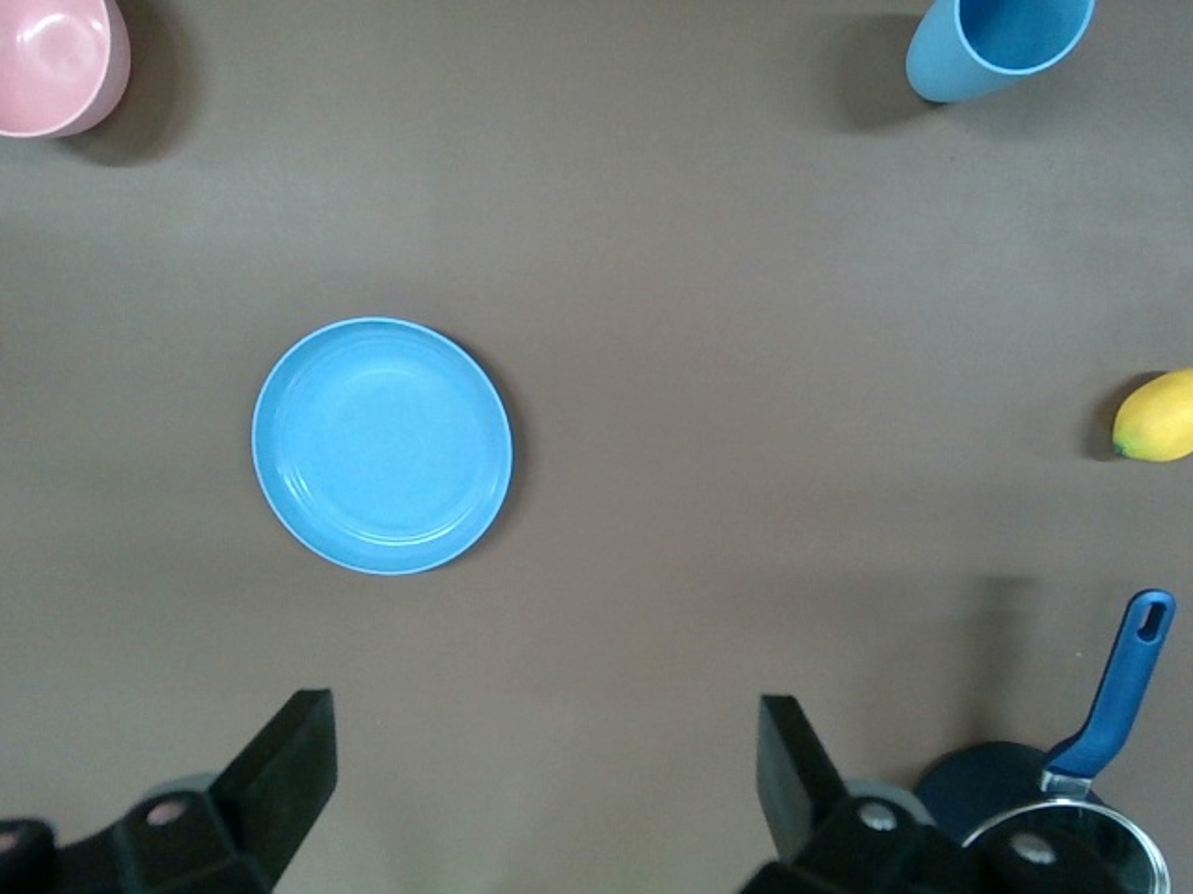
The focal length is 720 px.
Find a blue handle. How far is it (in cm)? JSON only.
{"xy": [1083, 755], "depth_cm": 51.9}
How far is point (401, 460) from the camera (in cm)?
56.3
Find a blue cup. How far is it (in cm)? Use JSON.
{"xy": [1033, 32], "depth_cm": 45.6}
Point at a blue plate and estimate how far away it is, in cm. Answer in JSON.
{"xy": [383, 446], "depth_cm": 56.1}
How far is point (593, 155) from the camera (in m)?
0.522
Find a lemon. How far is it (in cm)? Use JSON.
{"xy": [1152, 423], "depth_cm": 51.5}
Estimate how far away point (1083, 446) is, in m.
0.558
